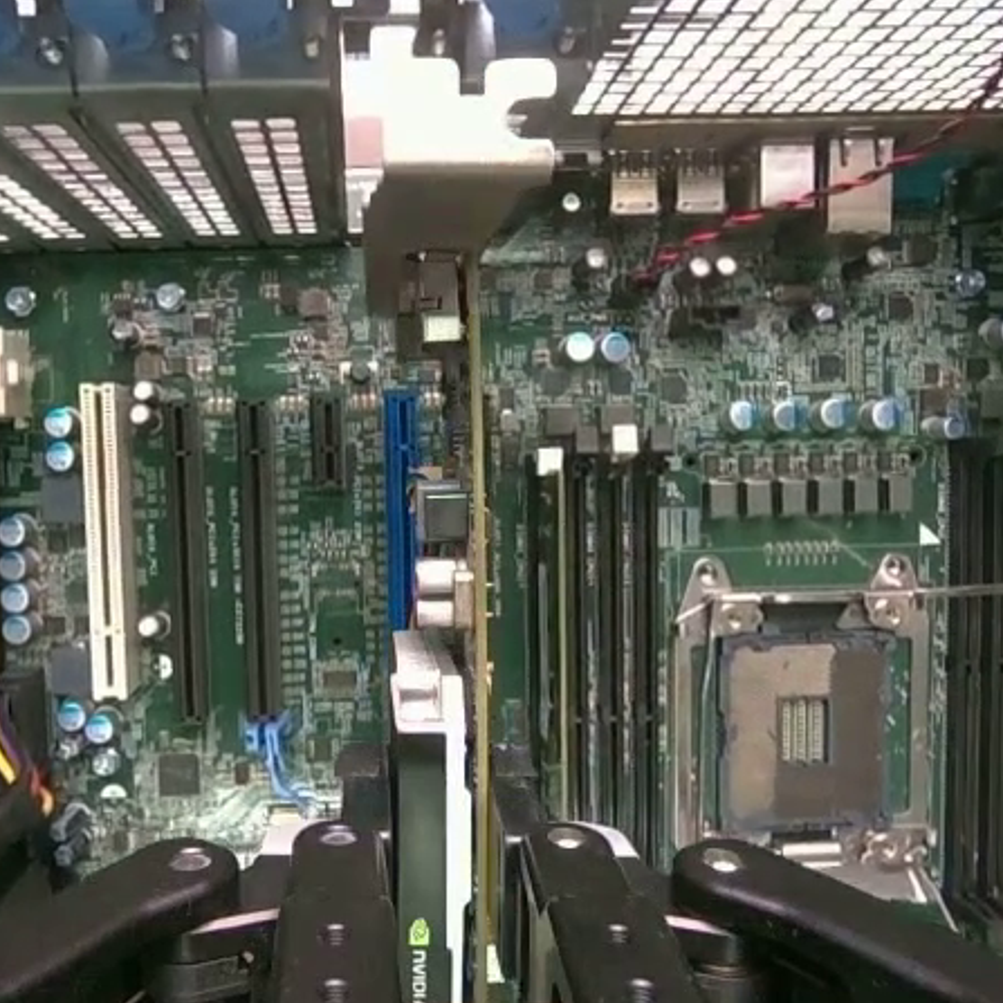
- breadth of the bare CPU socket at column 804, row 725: 5 cm
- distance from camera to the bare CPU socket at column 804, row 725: 26 cm
